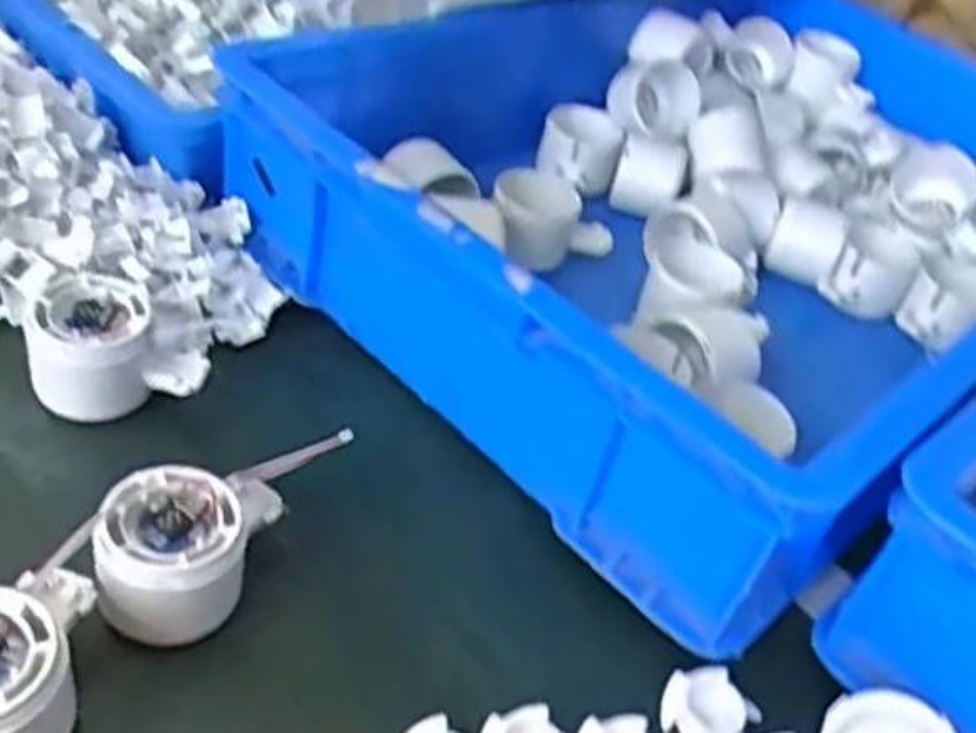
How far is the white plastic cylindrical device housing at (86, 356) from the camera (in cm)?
50.6
